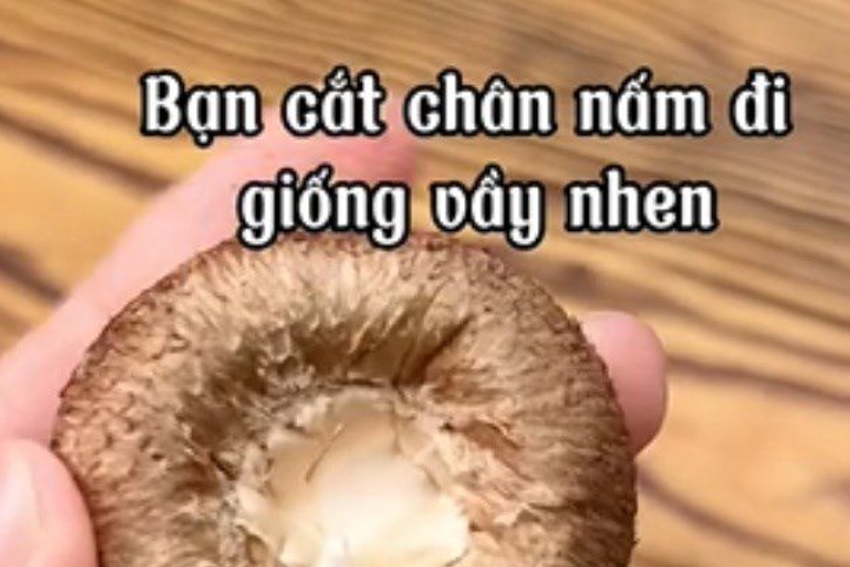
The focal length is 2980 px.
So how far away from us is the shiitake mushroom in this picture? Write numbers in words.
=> Twenty-nine centimetres
